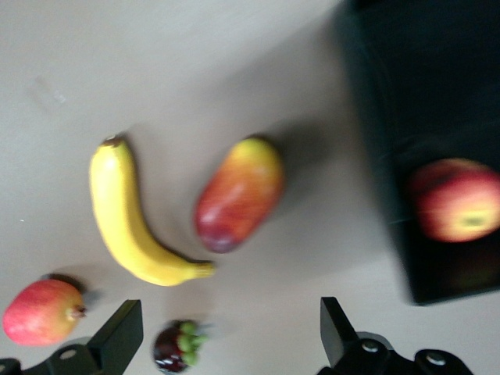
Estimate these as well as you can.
<question>Scanning the gripper right-to-left across the camera view, does it line up with the yellow banana after or before crossing where it is now?
A: after B: before</question>
<answer>A</answer>
<question>Which direction, right or left, would the apple need to go to end up on the other side of the yellow banana as seen by the camera?
A: right B: left</question>
<answer>B</answer>
<question>Pulling the apple toward the side edge of the photo it's closest to: right or left?
A: left B: right</question>
<answer>B</answer>
